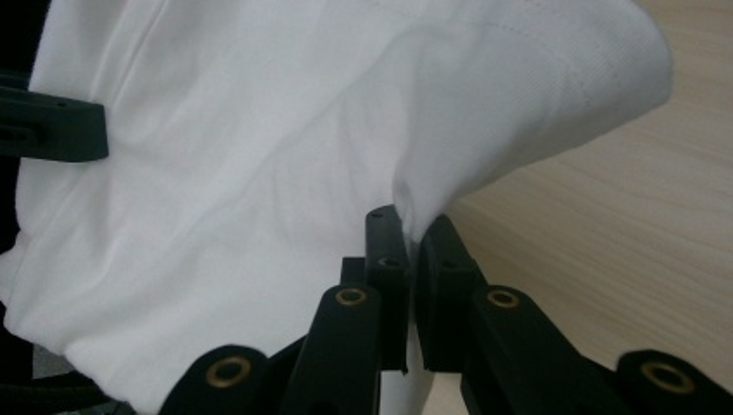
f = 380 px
Let me know the depth of the spot at (239, 217). Report lengths in cm.
13.6
What's farther from the viewpoint: the spot at (699, 140) or the spot at (350, 241)?
spot at (699, 140)
Figure out whether the spot at (239, 108) or the spot at (351, 365) is nearer the camera.
spot at (351, 365)
